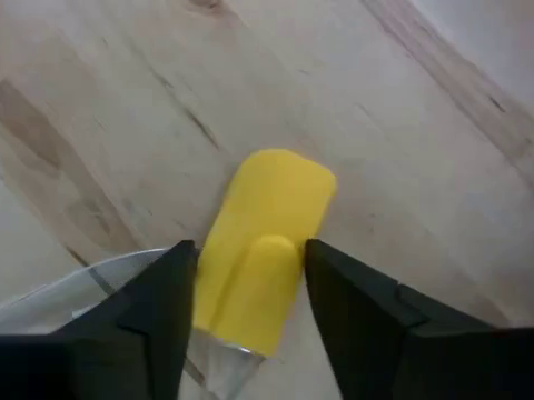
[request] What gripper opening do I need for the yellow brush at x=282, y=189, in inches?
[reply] 1 in.
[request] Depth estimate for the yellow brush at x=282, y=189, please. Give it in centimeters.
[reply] 9 cm.
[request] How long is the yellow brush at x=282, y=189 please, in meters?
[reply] 0.05 m.
